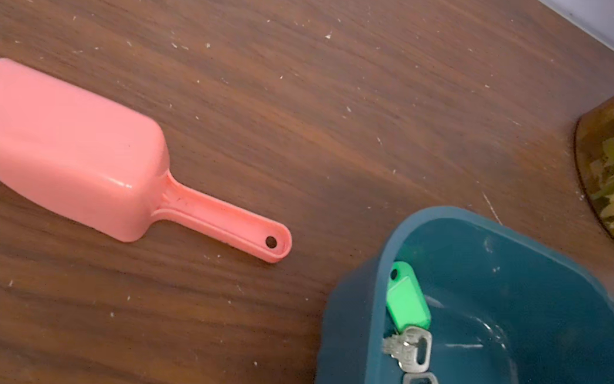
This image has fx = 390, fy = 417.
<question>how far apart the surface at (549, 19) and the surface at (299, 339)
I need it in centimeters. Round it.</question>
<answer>43 cm</answer>
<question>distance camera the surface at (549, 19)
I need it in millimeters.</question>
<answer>475 mm</answer>
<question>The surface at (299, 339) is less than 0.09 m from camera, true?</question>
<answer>no</answer>
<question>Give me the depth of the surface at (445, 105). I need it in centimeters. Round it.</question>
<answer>34 cm</answer>
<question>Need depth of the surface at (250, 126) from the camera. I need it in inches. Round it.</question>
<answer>9 in</answer>
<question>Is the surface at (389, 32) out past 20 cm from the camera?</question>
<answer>yes</answer>
